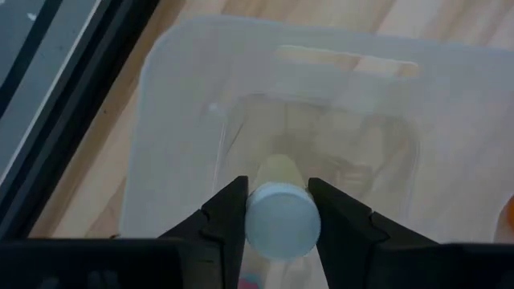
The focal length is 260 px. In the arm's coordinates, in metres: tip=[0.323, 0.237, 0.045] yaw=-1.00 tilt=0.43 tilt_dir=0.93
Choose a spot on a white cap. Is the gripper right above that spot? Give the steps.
White cap: at (276, 221)
Where the gripper would land: (283, 192)
Offset right in the image ≈ -0.001 m
Offset up in the image ≈ -0.007 m
Image right, in the arm's axes = (cos(yaw), sin(yaw)) = (cos(-1.00), sin(-1.00)) = (0.540, -0.841)
Image up, in the arm's axes = (-sin(yaw), cos(yaw)) = (0.841, 0.540)
Move = offset right × image right + offset up × image up = -0.001 × (0.540, -0.841) + (-0.007) × (0.841, 0.540) = (-0.006, -0.003) m
Goal = tip + move = (0.323, 0.237) + (-0.006, -0.003) = (0.317, 0.234) m
Distance to move = √((-0.006)² + (-0.003)²) = 0.007 m
Lined up (within 0.02 m)? 0.007 < 0.02, so yes
